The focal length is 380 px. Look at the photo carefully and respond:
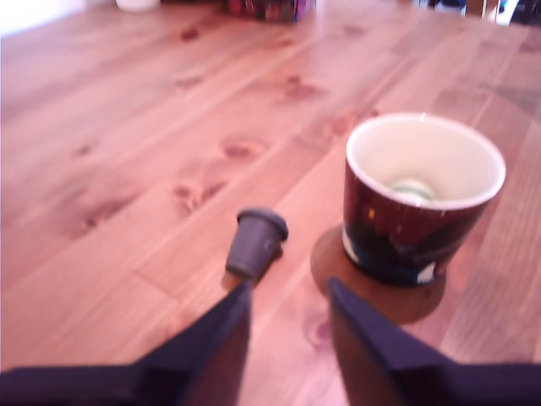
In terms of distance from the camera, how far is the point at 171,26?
563 mm

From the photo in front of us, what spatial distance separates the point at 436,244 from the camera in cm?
20.3

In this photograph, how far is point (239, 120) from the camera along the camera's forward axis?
1.249ft

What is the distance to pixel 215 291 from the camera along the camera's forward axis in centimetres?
23.8

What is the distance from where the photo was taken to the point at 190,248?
263 millimetres

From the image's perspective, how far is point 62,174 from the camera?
32.1 centimetres

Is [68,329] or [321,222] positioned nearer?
[68,329]

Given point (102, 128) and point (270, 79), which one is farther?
point (270, 79)

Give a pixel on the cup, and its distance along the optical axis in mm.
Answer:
[418,204], 182 mm

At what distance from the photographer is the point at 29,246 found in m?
0.265

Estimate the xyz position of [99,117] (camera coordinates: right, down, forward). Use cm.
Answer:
(-17.4, -8.9, 38.4)

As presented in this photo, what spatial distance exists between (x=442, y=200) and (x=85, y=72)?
42.2 centimetres

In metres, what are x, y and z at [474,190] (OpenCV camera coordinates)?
(0.115, -0.009, 0.219)

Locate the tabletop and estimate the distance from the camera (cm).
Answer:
[127, 168], 32.6 cm

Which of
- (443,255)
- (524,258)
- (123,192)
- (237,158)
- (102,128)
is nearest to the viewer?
(443,255)

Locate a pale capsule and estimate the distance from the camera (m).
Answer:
(412, 188), 0.249 m

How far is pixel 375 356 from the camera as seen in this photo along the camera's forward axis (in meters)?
0.079

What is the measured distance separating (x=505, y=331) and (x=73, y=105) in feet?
1.396

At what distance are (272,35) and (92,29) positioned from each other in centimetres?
26.3

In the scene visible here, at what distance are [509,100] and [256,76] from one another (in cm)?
27.6
